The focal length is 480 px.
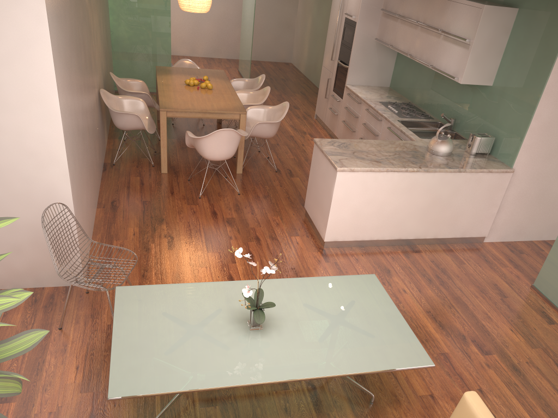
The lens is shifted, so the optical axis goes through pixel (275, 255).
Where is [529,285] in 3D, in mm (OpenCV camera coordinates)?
(2522, 296, 4768)

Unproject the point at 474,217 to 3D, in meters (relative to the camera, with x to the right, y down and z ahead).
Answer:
(2.12, -0.41, 5.14)

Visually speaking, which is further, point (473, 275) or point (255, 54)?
point (255, 54)

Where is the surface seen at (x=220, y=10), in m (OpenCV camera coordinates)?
(-1.28, -5.77, 11.30)

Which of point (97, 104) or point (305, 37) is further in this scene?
point (305, 37)

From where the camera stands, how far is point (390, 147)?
505 cm

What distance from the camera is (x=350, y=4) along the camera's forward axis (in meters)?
6.93

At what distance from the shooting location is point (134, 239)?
15.4 feet

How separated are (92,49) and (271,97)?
465 cm

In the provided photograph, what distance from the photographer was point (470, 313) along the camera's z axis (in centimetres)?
428

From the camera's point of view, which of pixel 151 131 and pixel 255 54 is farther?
pixel 255 54

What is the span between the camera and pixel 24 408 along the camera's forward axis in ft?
9.77

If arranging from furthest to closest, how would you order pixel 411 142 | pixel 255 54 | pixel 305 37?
1. pixel 255 54
2. pixel 305 37
3. pixel 411 142

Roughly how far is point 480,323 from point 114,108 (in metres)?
4.89

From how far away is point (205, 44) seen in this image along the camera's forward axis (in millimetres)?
11632

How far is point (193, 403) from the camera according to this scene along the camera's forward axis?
3.15m

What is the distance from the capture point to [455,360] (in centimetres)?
376

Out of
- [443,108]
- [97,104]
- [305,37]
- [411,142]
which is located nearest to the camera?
[411,142]

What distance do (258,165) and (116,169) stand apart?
6.02 feet

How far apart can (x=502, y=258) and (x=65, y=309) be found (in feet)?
14.1

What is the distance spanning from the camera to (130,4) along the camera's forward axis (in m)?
7.94

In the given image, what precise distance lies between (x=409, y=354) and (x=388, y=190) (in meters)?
2.17

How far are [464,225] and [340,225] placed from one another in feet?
4.69
